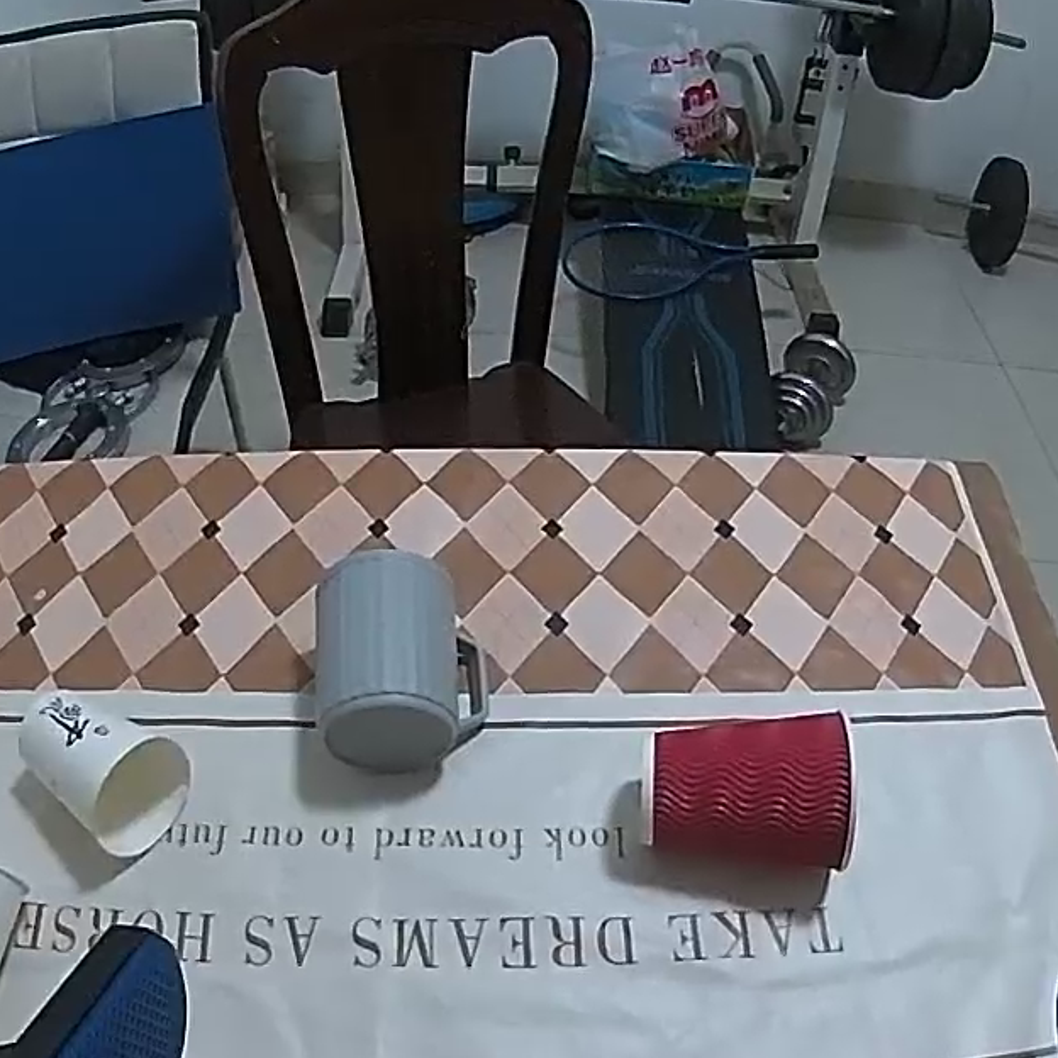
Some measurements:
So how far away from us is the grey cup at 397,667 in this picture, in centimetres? 52.8 centimetres
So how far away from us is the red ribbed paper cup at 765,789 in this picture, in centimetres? 51.1 centimetres
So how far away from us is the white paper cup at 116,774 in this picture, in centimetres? 49.2 centimetres
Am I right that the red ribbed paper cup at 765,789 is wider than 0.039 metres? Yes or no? Yes
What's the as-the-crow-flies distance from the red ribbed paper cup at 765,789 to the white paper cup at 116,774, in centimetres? 33.3 centimetres
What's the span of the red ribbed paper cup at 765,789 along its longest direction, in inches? 4.1 inches
